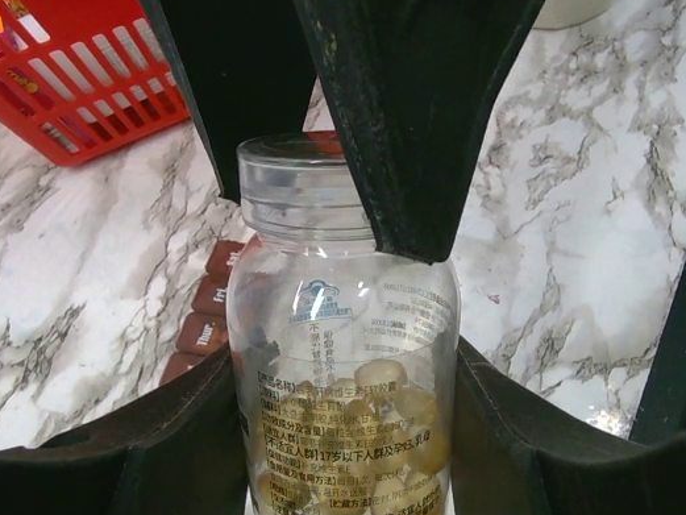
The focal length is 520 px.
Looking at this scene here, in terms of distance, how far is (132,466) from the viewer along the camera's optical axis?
0.226 ft

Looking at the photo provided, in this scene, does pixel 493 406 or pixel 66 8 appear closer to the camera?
pixel 493 406

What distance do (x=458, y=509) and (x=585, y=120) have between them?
39.1 cm

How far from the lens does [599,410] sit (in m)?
0.307

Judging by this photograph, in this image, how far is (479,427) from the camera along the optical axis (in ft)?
0.298

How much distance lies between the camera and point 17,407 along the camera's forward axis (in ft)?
1.177

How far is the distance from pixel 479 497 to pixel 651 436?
0.270 metres

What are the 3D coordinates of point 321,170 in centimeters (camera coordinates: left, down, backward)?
(0.3, -1.4, -8.5)

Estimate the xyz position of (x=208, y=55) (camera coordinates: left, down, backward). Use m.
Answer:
(0.025, -0.038, -0.101)

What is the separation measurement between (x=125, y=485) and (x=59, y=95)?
0.398 meters

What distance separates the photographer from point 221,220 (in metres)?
0.414

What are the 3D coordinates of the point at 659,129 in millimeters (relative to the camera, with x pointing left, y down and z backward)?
(-256, -104, -405)

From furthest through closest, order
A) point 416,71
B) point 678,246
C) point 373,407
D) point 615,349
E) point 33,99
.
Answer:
point 33,99 > point 678,246 > point 615,349 > point 373,407 > point 416,71

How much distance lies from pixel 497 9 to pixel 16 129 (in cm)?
42.2

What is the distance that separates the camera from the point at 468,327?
345 mm

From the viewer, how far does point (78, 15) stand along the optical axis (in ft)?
1.146

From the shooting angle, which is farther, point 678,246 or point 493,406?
point 678,246

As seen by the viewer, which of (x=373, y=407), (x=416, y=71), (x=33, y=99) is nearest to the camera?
(x=416, y=71)

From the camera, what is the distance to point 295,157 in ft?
0.290

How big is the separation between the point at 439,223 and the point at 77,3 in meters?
0.352

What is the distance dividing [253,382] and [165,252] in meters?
0.327

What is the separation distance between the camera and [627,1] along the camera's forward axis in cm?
48.2

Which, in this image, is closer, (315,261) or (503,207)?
(315,261)
